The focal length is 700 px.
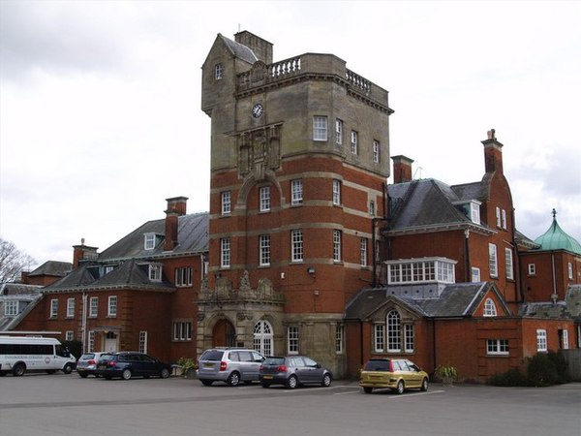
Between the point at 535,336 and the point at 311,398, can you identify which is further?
the point at 535,336

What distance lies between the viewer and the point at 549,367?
3509 cm

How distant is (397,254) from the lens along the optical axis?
46.3 meters

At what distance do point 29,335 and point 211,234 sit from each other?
837 inches

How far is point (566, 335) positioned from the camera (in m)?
42.1

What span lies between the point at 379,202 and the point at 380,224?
164cm

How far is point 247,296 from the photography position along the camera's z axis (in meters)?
40.1

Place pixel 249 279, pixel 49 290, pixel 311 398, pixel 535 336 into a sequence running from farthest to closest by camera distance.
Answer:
pixel 49 290 > pixel 249 279 > pixel 535 336 > pixel 311 398

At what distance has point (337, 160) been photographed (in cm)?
4288

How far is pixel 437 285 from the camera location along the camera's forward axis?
40719mm

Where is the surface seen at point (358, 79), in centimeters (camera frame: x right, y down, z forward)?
(449, -909, 4603)

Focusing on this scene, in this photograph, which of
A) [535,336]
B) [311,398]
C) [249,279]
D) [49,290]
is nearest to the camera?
[311,398]

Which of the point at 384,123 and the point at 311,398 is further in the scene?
the point at 384,123

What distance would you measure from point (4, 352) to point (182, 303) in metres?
14.5

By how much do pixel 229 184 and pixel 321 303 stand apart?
10.7 meters

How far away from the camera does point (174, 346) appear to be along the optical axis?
5462 centimetres

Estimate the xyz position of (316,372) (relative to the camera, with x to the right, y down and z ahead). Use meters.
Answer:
(1.23, 7.42, 33.59)

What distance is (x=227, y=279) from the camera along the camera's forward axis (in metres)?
42.2

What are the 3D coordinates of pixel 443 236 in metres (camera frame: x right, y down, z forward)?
(9.78, 1.21, 44.81)

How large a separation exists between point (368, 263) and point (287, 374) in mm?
15152

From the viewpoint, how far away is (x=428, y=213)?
46.1 m

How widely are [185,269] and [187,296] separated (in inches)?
89.1

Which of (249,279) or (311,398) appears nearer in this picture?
(311,398)
